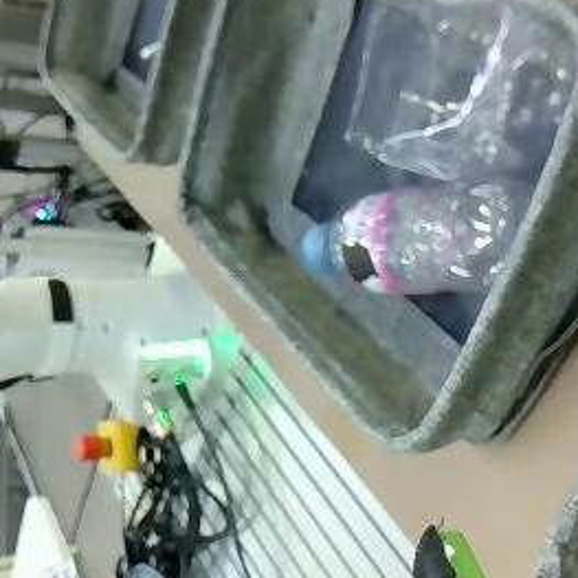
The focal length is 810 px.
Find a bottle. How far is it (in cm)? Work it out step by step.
Pixel: (418, 238)
Edge pixels: (415, 187), (418, 293)
Apparent size = √((418 - 415)² + (293 - 187)²) = 106 px
Physical size ≈ 5.5 cm
Depth = focal length × physical size / apparent size = 810 × 5.5 / 106 = 42.0 cm
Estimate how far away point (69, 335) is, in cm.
87.1
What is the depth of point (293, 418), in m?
0.808
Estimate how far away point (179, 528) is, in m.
1.006
